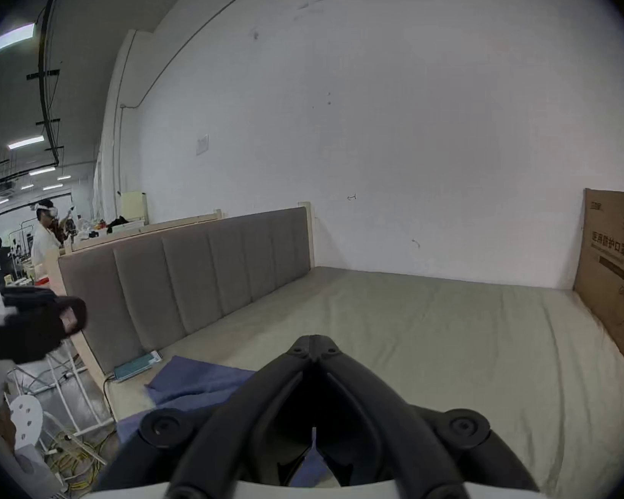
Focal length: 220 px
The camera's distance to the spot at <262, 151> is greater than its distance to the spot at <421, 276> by 35.6 cm.
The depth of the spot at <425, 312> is 66.4 cm.
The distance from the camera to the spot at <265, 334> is 63.3 cm.
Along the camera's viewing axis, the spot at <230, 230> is 76.5 cm out.
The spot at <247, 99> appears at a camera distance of 129.2 cm.
